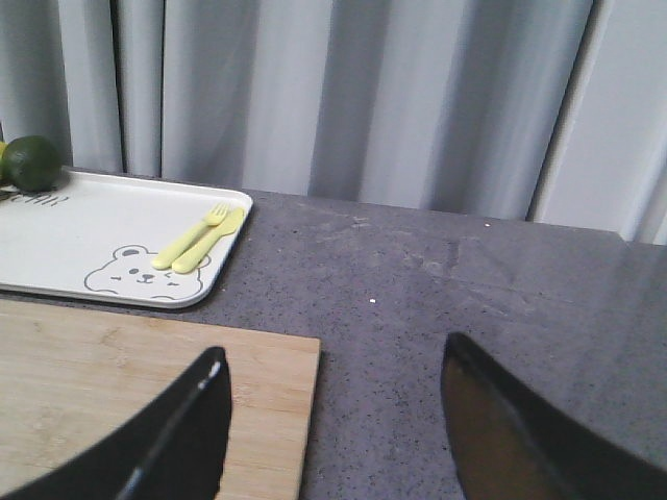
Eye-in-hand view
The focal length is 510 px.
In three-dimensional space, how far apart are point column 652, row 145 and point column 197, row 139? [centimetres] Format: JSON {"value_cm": 62.1}
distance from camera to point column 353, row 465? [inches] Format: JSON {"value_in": 14.0}
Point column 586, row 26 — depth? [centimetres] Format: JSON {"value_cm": 64.0}
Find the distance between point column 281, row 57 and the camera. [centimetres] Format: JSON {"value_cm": 69.9}
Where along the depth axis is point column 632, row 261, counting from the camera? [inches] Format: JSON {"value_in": 26.2}
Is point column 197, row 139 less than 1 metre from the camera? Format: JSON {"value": true}
